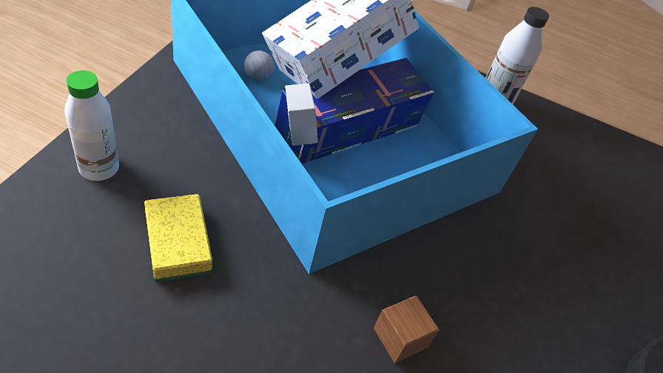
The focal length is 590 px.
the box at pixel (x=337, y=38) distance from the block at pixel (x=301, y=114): 12.8 centimetres
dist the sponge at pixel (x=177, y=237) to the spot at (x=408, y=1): 40.1 centimetres
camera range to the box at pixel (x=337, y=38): 70.9 centimetres
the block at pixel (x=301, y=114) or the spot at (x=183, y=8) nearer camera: The block at pixel (x=301, y=114)
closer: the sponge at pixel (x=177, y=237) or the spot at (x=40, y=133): The sponge at pixel (x=177, y=237)
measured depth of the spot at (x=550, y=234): 76.2 centimetres
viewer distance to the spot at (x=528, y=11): 79.2 centimetres
